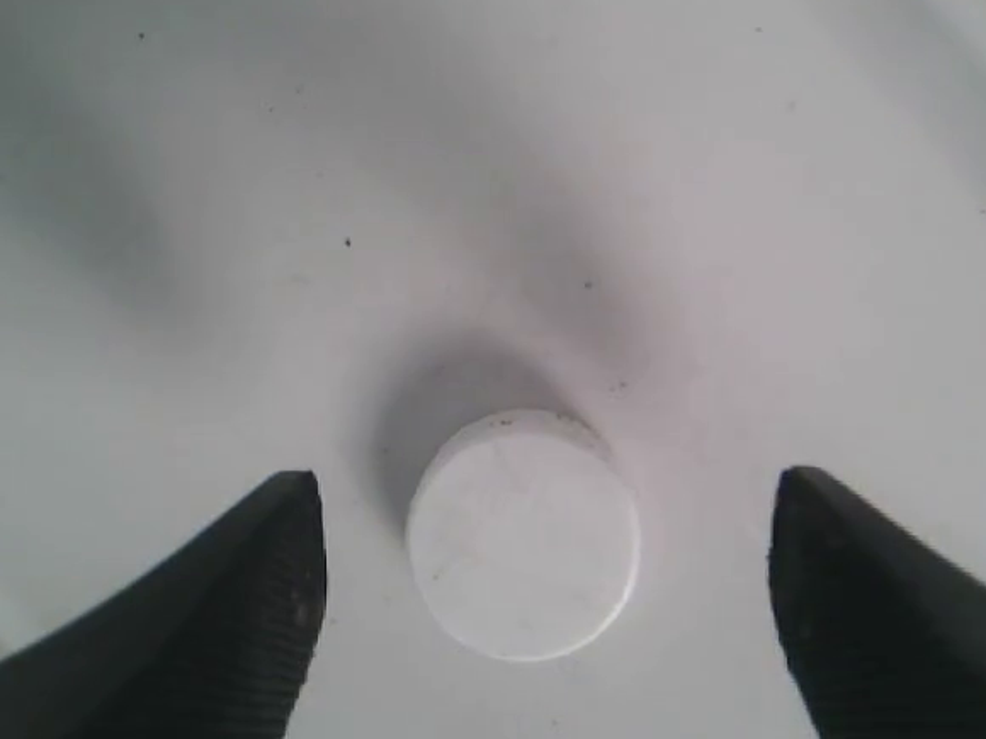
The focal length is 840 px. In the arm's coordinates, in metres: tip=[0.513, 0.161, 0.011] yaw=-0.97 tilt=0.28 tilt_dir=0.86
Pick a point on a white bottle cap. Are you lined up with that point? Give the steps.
White bottle cap: at (522, 518)
Going straight down, the gripper lands at: (560, 471)
Error right in the picture ≈ -0.006 m
Error up in the picture ≈ -0.009 m
Picture right, in the arm's axes = (cos(yaw), sin(yaw)) = (cos(-0.97), sin(-0.97)) = (0.565, -0.825)
Picture up, in the arm's axes = (-sin(yaw), cos(yaw)) = (0.825, 0.565)
Move = error right · picture right + error up · picture up = -0.006 · (0.565, -0.825) + (-0.009) · (0.825, 0.565) = (-0.011, 0.000) m
Target = tip + move = (0.513, 0.161) + (-0.011, 0.000) = (0.502, 0.161) m
Length of the move = √((-0.011)² + 0.000²) = 0.011 m
Lined up (within 0.02 m)? 0.011 < 0.02, so yes
